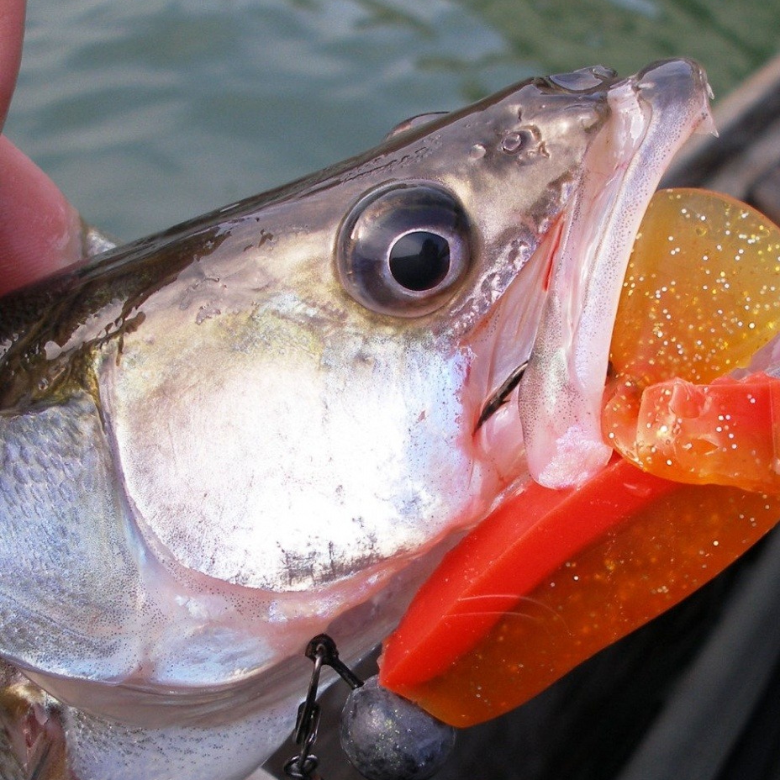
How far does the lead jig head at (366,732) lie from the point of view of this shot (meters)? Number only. 0.17
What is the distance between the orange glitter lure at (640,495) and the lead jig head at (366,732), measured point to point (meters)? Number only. 0.05
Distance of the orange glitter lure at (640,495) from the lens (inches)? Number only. 6
